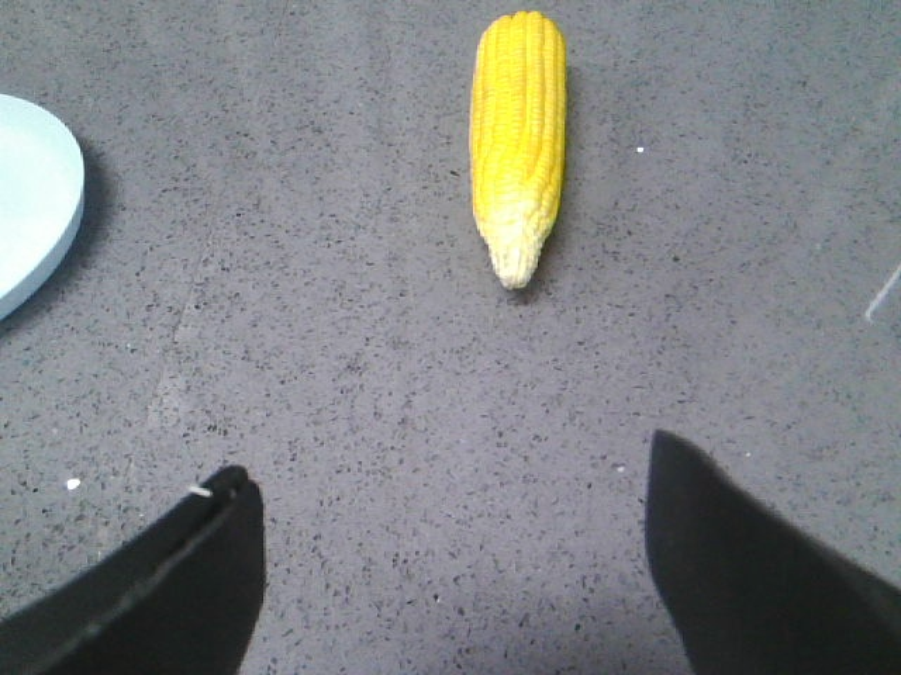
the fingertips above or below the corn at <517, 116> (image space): below
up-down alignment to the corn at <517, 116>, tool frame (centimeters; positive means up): +4.5
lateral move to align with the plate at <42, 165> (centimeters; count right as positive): -21.8
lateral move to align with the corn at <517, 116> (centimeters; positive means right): +3.0
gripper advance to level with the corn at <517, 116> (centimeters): 25.9
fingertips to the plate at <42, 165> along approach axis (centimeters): 27.6
